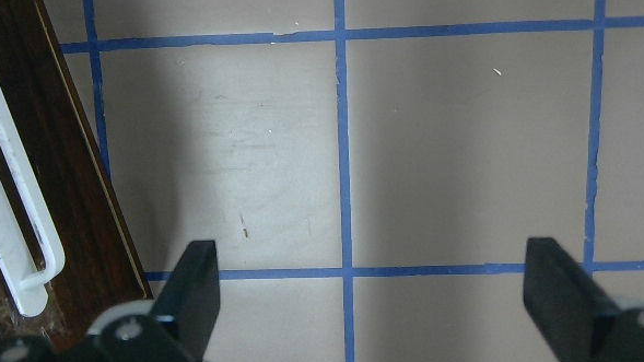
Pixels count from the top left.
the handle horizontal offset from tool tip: 229 millimeters left.
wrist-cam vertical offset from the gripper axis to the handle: 105 millimeters down.
